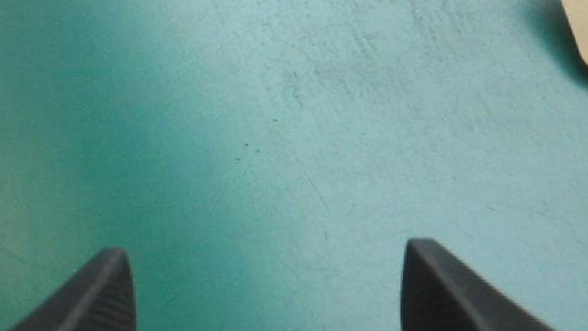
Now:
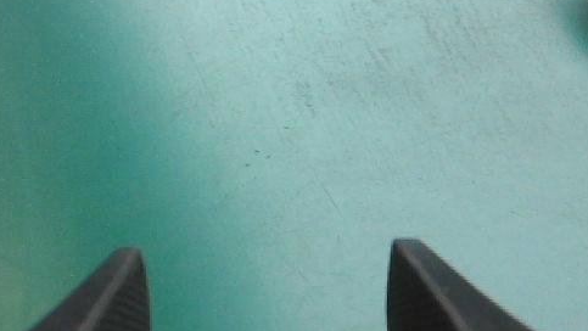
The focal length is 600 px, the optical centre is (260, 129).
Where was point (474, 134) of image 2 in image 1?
[456, 128]
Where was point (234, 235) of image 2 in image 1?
[227, 230]
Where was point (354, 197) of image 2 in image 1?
[341, 192]
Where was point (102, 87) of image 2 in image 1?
[91, 74]
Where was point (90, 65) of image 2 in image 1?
[77, 49]
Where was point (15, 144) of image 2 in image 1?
[7, 135]
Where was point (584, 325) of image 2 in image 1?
[551, 317]
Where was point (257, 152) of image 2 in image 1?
[247, 145]
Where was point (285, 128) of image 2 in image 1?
[274, 120]
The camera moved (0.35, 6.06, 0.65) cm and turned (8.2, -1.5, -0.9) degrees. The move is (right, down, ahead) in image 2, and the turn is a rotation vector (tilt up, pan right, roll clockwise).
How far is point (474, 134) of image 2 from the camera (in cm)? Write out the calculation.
Same point in image 1: (456, 128)
Lens distortion: small
Without the rotation = (456, 128) rotated by (-8.2, 1.5, 0.9) degrees = (475, 218)
Disparity in y = 218 - 134 = 84 px
Pixels from centre = 218 - 129 = 89 px
Depth = (focal length * move down - pixels from centre * move ahead) / disparity = (600 * 6.06 - 89 * 0.65) / 84 = (3636 - 57.85) / 84 = 3578.15 / 84 = 42.6 cm
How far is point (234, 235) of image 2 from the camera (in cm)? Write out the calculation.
Same point in image 1: (227, 230)
Lens distortion: small
Without the rotation = (227, 230) rotated by (-8.2, 1.5, 0.9) degrees = (240, 321)
Disparity in y = 321 - 235 = 86 px
Pixels from centre = 321 - 129 = 192 px
Depth = (focal length * move down - pixels from centre * move ahead) / disparity = (600 * 6.06 - 192 * 0.65) / 86 = (3636 - 124.8) / 86 = 3511.2 / 86 = 40.8 cm
